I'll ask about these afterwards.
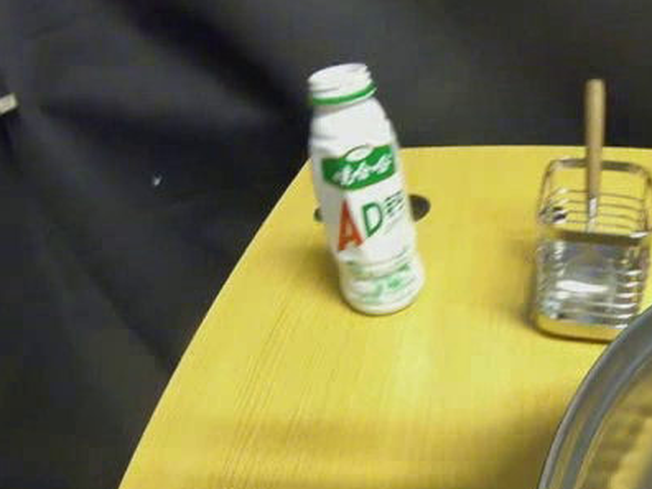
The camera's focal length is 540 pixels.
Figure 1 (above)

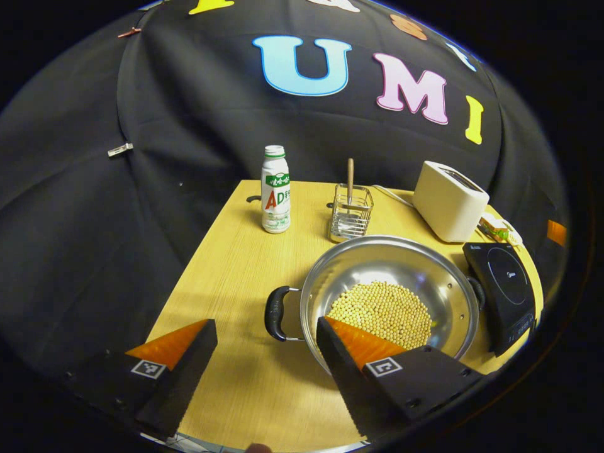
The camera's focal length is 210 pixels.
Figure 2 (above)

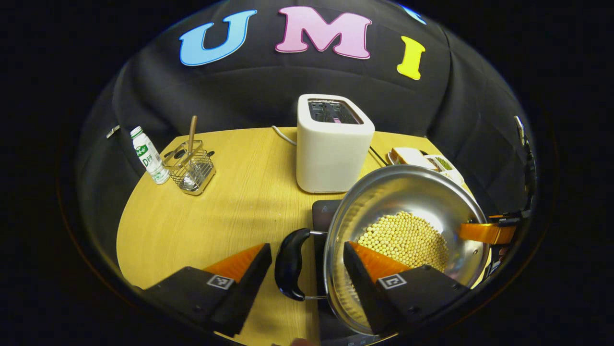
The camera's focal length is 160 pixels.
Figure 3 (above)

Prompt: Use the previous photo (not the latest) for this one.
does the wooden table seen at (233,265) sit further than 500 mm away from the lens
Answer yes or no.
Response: no

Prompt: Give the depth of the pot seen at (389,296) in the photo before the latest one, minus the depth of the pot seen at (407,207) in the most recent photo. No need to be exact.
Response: 74 mm

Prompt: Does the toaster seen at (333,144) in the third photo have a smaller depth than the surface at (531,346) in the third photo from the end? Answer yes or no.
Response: yes

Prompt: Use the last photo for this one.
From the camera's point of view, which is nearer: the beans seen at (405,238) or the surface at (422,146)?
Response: the beans seen at (405,238)

